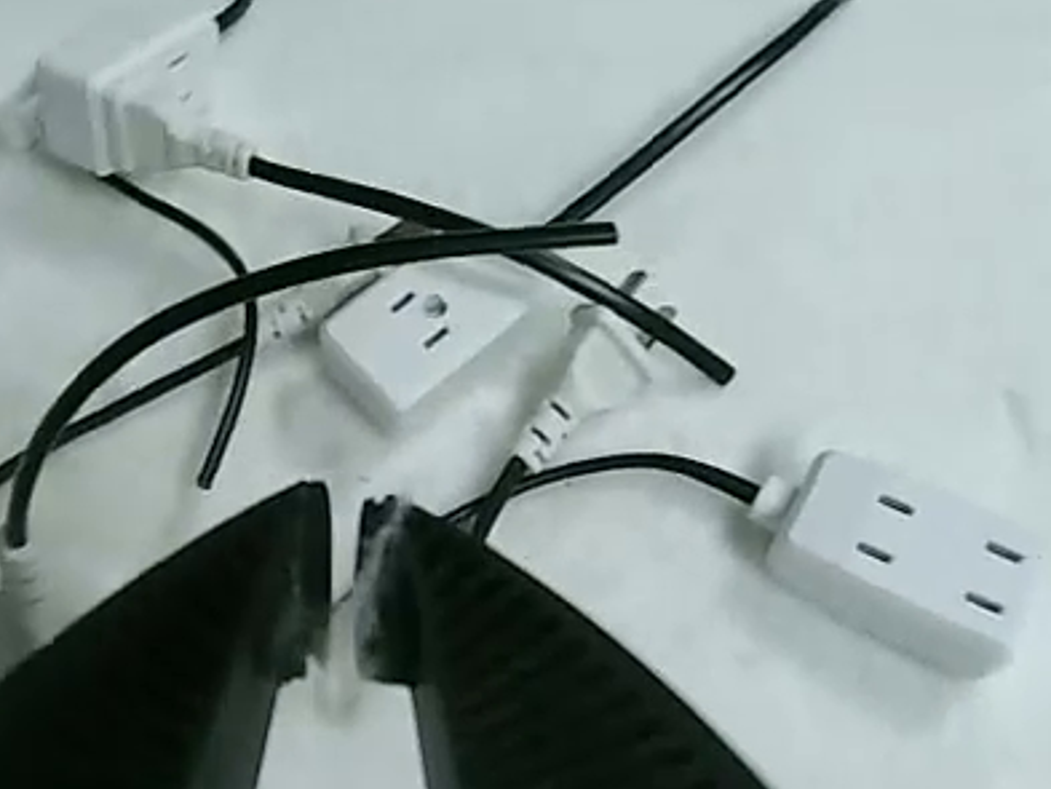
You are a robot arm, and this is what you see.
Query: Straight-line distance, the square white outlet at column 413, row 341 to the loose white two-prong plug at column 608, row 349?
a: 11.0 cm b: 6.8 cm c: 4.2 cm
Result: c: 4.2 cm
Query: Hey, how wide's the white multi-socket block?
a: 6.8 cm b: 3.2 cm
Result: b: 3.2 cm
